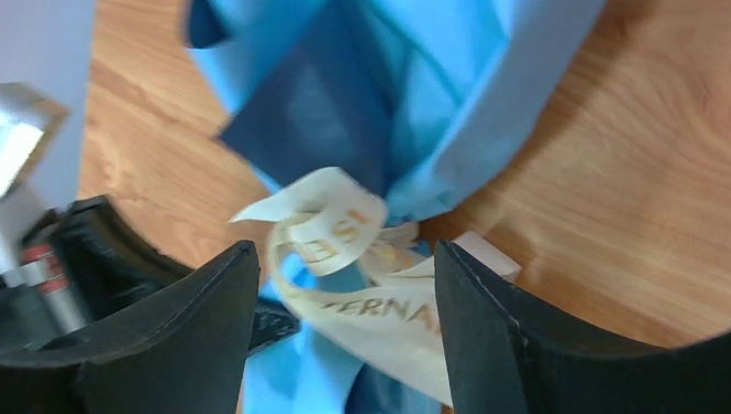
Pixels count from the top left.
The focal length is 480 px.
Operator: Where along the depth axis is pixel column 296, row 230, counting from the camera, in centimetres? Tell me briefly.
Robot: The camera sees pixel column 296, row 230 at a depth of 18.0cm.
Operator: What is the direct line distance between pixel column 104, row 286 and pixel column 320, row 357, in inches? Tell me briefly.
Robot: A straight line from pixel column 104, row 286 to pixel column 320, row 357 would be 4.0in long.
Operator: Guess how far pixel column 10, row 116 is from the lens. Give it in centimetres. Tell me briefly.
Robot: The camera sees pixel column 10, row 116 at a depth of 17.1cm.
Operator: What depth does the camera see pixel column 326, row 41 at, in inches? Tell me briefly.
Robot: The camera sees pixel column 326, row 41 at a depth of 6.9in.
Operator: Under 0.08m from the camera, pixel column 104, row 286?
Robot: no
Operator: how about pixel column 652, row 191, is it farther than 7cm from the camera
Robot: yes
